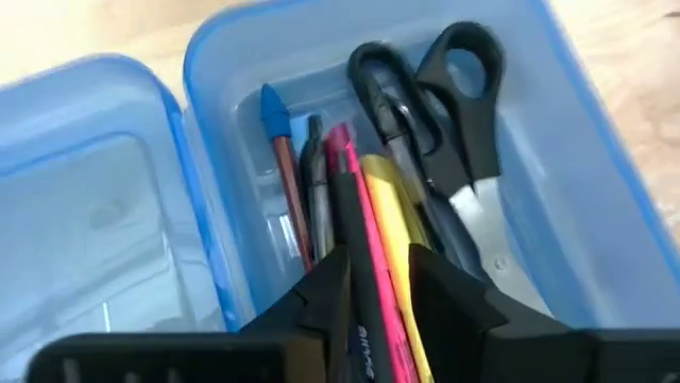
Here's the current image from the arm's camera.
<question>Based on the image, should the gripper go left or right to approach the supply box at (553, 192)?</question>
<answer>right</answer>
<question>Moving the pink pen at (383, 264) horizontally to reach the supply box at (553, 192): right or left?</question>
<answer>right</answer>
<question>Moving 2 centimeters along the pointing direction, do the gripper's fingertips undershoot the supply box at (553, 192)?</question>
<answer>yes</answer>
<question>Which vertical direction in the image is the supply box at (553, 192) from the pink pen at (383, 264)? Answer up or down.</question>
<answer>up</answer>
